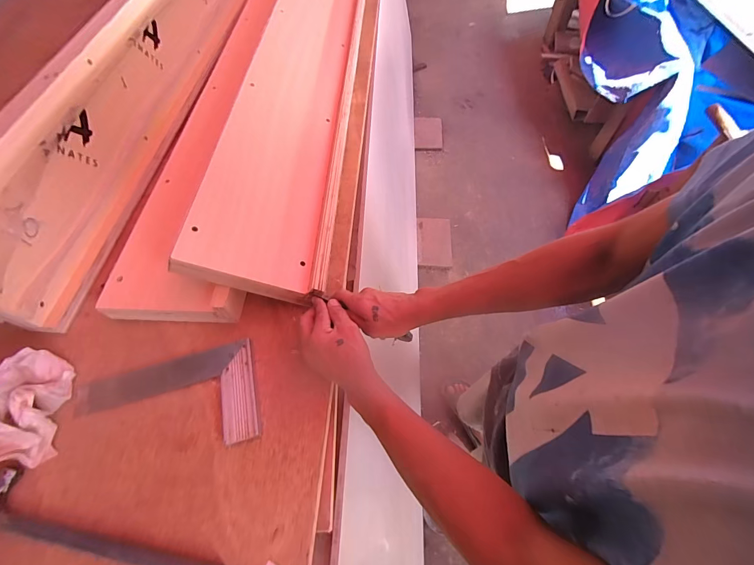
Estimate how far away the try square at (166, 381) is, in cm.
47.1
